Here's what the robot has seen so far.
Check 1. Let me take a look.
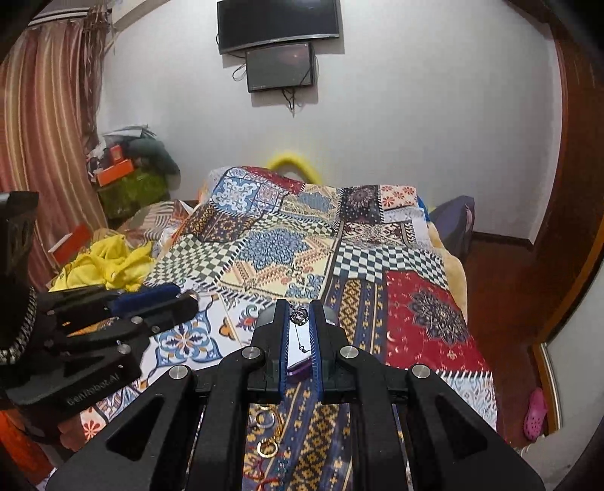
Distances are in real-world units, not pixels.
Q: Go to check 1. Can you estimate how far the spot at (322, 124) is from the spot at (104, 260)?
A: 129.9 cm.
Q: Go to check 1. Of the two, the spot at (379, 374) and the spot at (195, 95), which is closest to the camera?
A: The spot at (379, 374).
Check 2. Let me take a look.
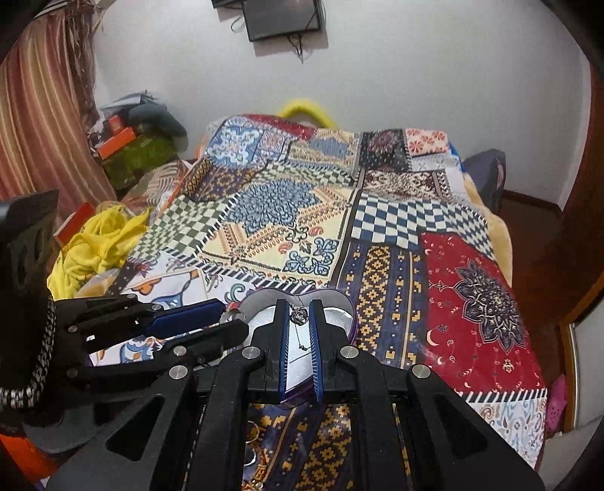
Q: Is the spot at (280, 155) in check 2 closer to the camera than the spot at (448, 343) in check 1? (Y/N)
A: N.
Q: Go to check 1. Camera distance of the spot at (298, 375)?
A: 22.3 cm.
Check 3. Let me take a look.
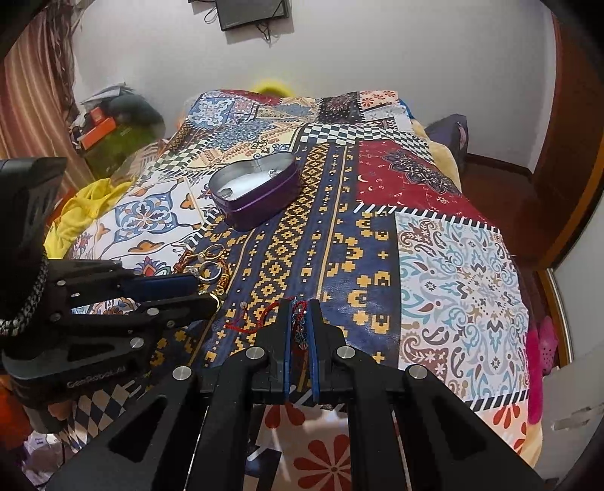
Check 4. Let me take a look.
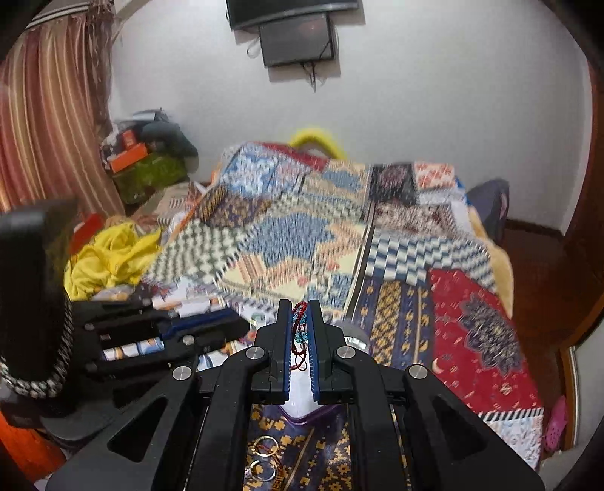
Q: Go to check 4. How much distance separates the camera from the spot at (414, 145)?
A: 111.1 cm.
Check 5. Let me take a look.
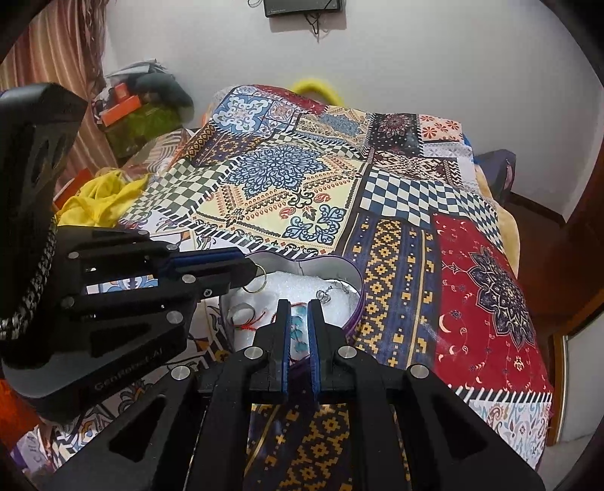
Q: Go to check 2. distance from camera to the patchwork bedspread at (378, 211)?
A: 28.8 cm.
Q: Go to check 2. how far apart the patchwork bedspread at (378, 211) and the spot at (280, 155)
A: 34.1 cm.
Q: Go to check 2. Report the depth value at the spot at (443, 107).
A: 91.2 cm.
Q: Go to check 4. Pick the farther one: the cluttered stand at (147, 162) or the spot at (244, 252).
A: The cluttered stand at (147, 162).
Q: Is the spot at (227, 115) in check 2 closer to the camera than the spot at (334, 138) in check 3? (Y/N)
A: N.
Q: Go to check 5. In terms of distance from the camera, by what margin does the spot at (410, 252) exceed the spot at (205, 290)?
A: 7.7 cm.
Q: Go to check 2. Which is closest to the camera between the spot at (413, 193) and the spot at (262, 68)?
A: The spot at (413, 193).
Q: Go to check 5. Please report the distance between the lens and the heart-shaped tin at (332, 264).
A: 16.6 cm.
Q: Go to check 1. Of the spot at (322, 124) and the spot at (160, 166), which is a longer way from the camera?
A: The spot at (160, 166).
